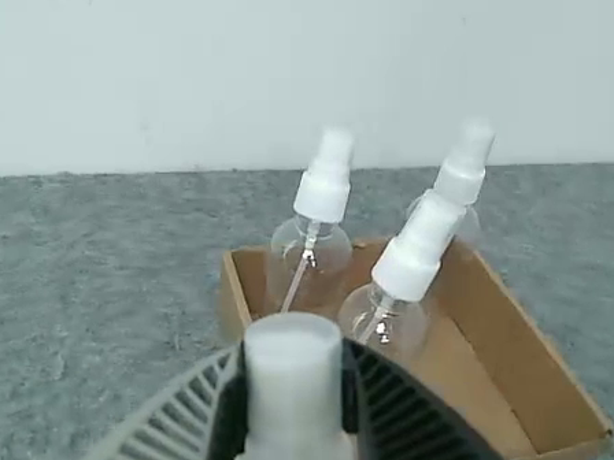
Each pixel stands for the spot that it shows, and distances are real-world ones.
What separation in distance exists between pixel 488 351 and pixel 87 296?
0.728ft

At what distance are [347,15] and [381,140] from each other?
10.5 centimetres

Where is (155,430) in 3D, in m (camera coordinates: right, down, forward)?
(-0.024, 0.032, 0.098)

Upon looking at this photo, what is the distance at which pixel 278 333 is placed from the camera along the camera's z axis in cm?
12.8

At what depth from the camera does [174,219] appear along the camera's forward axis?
15.67 inches

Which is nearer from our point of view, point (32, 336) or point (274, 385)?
point (274, 385)

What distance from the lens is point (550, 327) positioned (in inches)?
14.56

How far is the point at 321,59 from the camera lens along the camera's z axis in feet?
1.489

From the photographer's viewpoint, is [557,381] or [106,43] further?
[106,43]

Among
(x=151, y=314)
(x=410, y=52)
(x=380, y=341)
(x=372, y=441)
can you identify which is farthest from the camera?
(x=410, y=52)

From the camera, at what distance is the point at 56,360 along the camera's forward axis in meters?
0.304

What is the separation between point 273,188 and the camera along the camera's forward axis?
1.440ft

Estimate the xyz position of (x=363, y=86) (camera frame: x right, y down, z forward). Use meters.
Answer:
(0.043, -0.108, 0.473)

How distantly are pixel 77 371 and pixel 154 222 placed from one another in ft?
0.391

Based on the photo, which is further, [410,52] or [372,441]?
[410,52]

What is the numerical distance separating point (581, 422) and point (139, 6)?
0.352 meters

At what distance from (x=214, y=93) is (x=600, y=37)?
0.306 m

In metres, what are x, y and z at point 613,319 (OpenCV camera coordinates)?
(0.192, 0.056, 0.380)

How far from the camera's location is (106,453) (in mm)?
93

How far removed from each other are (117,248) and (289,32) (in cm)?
19.1

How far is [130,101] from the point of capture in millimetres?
442

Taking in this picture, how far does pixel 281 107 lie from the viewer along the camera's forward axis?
46.9 centimetres

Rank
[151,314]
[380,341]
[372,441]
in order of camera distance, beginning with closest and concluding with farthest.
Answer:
[372,441] → [380,341] → [151,314]
